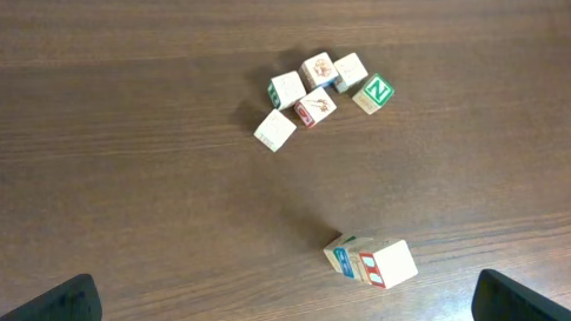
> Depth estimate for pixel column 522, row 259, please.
Roughly 47.3 centimetres from the viewpoint.
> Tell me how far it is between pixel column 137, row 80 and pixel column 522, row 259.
I get 50.6 centimetres.
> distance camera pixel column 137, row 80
About 40.8 centimetres.
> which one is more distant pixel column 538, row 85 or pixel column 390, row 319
Looks like pixel column 538, row 85.
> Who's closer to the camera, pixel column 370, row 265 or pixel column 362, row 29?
pixel column 370, row 265
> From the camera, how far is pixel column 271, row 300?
39.8 centimetres.
